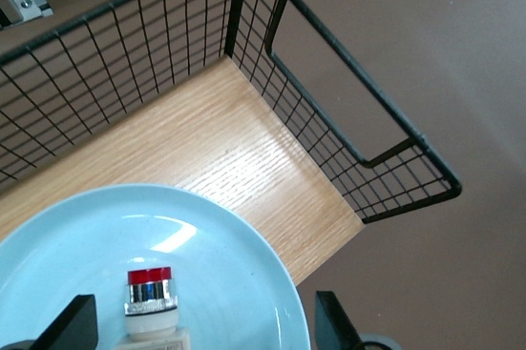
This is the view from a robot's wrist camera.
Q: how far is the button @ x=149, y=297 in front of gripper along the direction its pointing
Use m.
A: approx. 0.025 meters
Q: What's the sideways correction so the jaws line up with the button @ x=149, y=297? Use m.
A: 0.032 meters to the left
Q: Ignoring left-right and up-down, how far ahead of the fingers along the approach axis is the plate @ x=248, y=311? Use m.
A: approx. 0.048 meters
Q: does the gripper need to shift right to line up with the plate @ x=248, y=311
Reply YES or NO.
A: YES
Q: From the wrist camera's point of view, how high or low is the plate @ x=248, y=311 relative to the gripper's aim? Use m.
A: 0.029 meters down
